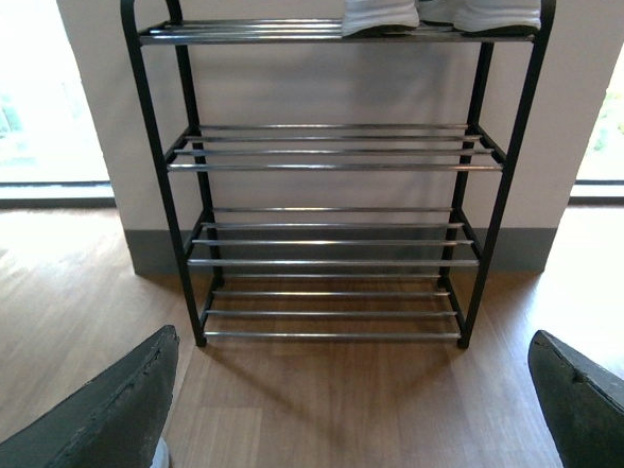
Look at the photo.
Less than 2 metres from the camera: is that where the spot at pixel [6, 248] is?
Yes
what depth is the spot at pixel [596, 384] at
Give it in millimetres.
The spot at pixel [596, 384] sits about 76 millimetres away.
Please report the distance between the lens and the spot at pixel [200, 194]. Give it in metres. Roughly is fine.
The camera is 0.85 metres from the spot at pixel [200, 194].
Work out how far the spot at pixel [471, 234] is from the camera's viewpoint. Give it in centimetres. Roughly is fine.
The depth is 73 centimetres.
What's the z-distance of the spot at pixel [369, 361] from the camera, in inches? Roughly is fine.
Somewhere near 29 inches.
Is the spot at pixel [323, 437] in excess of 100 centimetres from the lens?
No
